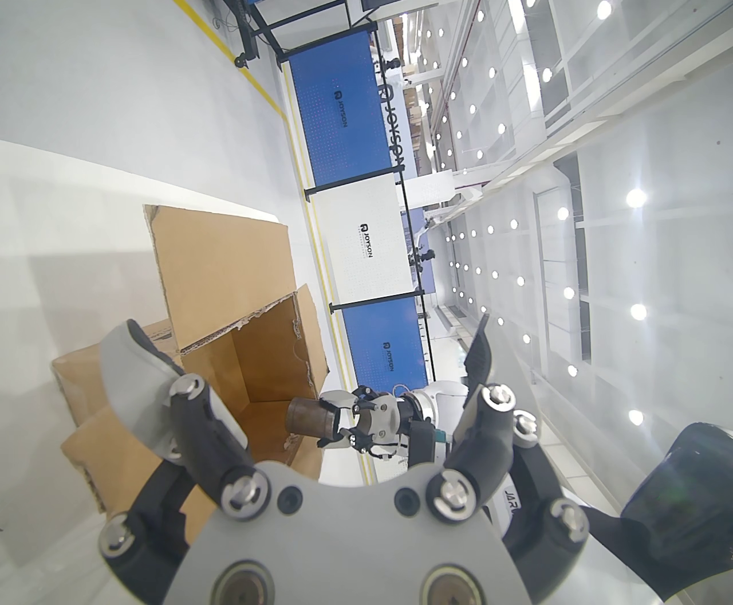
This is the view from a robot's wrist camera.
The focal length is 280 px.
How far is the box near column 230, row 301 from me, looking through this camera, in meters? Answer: 0.299 m
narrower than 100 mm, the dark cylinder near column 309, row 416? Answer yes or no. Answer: yes
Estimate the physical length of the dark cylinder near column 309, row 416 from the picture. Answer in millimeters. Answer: 72 mm
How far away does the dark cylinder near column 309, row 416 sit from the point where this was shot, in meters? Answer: 0.380 m
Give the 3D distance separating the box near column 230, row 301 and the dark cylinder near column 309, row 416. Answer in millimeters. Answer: 192 mm
